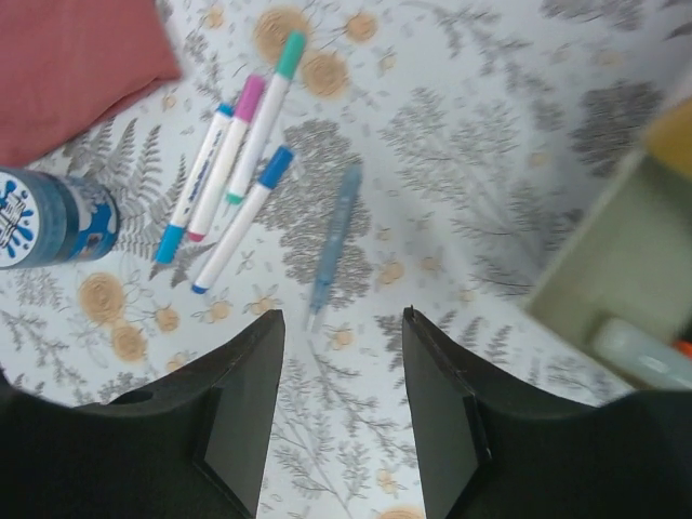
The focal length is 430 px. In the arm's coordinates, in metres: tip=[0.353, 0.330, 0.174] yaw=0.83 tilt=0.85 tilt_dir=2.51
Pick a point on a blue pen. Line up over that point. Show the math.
Blue pen: pixel (337, 229)
Where the gripper would land: (373, 286)
Gap right in the image ≈ -0.024 m
Gap up in the image ≈ 0.039 m
Image right, in the arm's axes = (cos(yaw), sin(yaw)) = (cos(0.83), sin(0.83)) = (0.675, 0.738)
Image up, in the arm's axes = (-sin(yaw), cos(yaw)) = (-0.738, 0.675)
Move = gap right * image right + gap up * image up = -0.024 * (0.675, 0.738) + 0.039 * (-0.738, 0.675) = (-0.045, 0.009) m
Goal = tip + move = (0.353, 0.330) + (-0.045, 0.009) = (0.308, 0.339) m
Distance to move = sqrt((-0.045)^2 + 0.009^2) = 0.046 m
Lined up already (within 0.02 m)? 0.046 >= 0.02, so no
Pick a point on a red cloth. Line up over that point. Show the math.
Red cloth: pixel (78, 58)
Where the gripper would land: (373, 286)
Gap right in the image ≈ -0.203 m
Gap up in the image ≈ 0.158 m
Image right, in the arm's axes = (cos(yaw), sin(yaw)) = (cos(0.83), sin(0.83)) = (0.675, 0.738)
Image up, in the arm's axes = (-sin(yaw), cos(yaw)) = (-0.738, 0.675)
Move = gap right * image right + gap up * image up = -0.203 * (0.675, 0.738) + 0.158 * (-0.738, 0.675) = (-0.254, -0.043) m
Goal = tip + move = (0.353, 0.330) + (-0.254, -0.043) = (0.099, 0.287) m
Distance to move = sqrt((-0.254)^2 + (-0.043)^2) = 0.258 m
Lined up already (within 0.02 m)? 0.258 >= 0.02, so no
